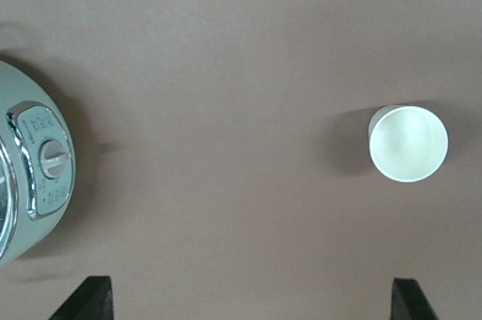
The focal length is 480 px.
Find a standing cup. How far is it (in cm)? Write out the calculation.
Pixel: (409, 142)
Edges: (368, 144), (448, 144)
Apparent size = 448 - 368 = 80 px
Real size ≈ 7.8 cm
Depth = focal length · real size / apparent size = 480 · 7.8 / 80 = 46.8 cm
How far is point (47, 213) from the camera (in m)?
0.51
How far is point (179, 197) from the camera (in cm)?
58.0
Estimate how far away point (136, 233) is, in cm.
59.2
